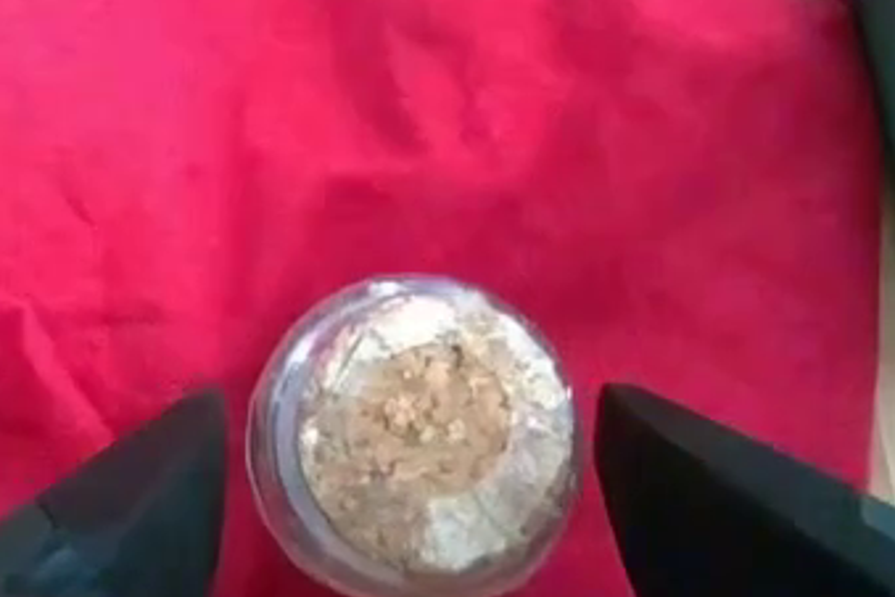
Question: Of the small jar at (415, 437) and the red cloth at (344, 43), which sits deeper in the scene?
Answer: The red cloth is deeper.

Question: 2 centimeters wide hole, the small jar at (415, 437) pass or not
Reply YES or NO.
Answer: NO

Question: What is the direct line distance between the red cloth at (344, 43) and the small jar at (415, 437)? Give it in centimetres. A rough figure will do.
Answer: I'd say 9 centimeters.

